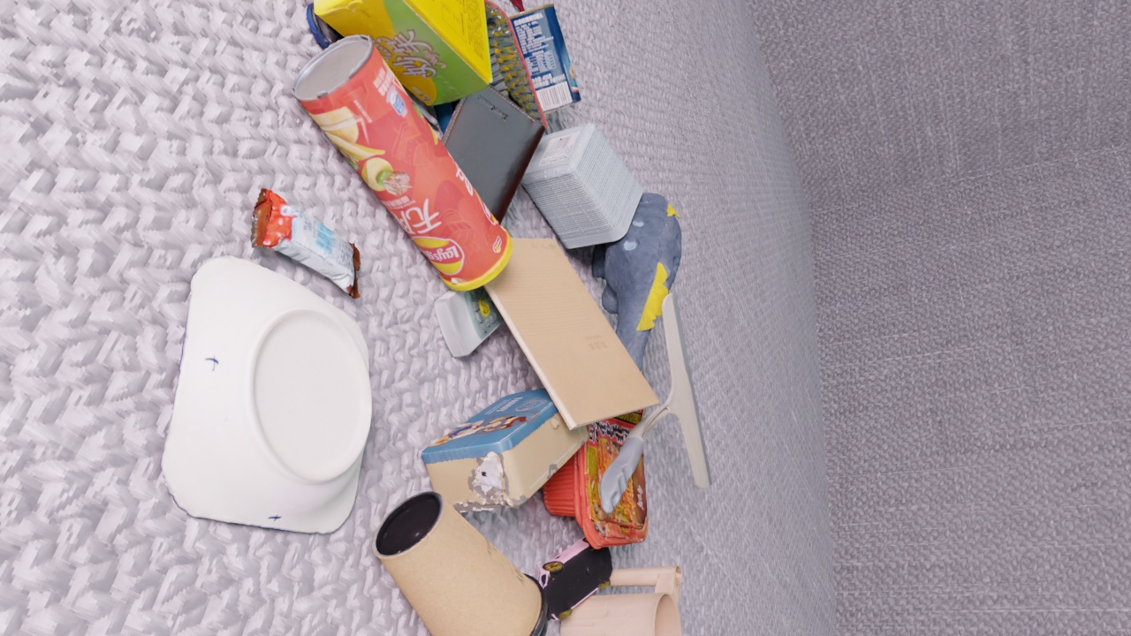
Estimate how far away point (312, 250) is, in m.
0.548
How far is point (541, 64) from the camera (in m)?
0.866
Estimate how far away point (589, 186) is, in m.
0.883
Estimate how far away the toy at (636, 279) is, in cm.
99.1
